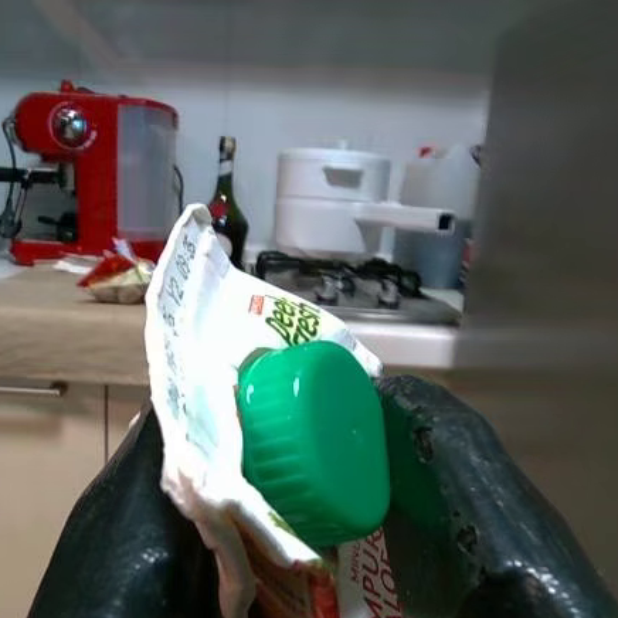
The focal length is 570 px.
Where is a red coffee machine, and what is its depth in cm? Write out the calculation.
Location: (85, 170)
Opposite edges: (78, 87), (88, 256)
Apparent size = sqrt((88 - 78)^2 + (256 - 87)^2) = 169 px
Actual size: about 26.1 cm
Depth = focal length * actual size / apparent size = 570 * 26.1 / 169 = 88.0 cm
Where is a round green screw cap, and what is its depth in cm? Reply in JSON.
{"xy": [296, 454], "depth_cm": 7.0}
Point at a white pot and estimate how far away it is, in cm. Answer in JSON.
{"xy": [338, 193], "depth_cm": 88.2}
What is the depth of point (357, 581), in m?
0.089
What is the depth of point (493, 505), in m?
0.062
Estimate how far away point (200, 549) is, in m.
0.062
